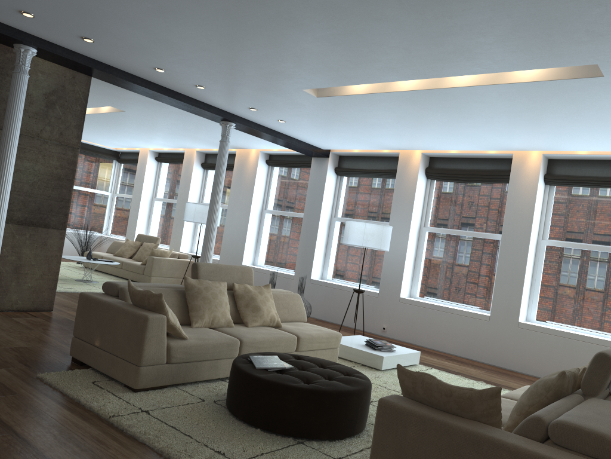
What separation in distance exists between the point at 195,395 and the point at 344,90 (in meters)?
3.67

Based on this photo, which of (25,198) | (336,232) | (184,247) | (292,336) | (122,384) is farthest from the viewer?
(184,247)

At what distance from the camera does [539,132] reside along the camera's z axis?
20.5 feet

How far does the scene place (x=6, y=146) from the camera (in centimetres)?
557

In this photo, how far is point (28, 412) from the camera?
3.24 meters

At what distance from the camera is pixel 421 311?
8141 millimetres

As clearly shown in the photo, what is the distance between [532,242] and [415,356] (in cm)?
245

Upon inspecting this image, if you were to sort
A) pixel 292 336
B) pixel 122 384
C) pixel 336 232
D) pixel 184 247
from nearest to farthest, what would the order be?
pixel 122 384, pixel 292 336, pixel 336 232, pixel 184 247

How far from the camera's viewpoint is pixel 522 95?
508 centimetres

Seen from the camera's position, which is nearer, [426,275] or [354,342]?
[354,342]

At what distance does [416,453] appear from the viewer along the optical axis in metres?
2.44

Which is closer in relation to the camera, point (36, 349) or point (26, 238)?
point (36, 349)

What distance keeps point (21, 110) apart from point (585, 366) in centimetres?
578

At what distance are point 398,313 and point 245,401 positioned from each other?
518 cm

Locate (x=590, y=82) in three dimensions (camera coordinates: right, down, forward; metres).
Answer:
(2.41, -1.24, 4.48)

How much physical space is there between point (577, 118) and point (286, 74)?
3061 millimetres

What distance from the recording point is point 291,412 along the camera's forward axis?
11.2ft

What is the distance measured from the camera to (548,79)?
15.1 ft

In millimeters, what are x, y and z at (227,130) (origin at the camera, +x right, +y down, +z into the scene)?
(-1170, -1472, 7888)

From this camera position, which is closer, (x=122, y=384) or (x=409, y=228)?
(x=122, y=384)

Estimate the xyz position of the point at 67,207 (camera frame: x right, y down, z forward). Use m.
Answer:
(-2.89, -0.26, 6.43)

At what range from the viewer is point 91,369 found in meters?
4.26

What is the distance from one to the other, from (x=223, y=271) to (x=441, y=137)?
366 cm
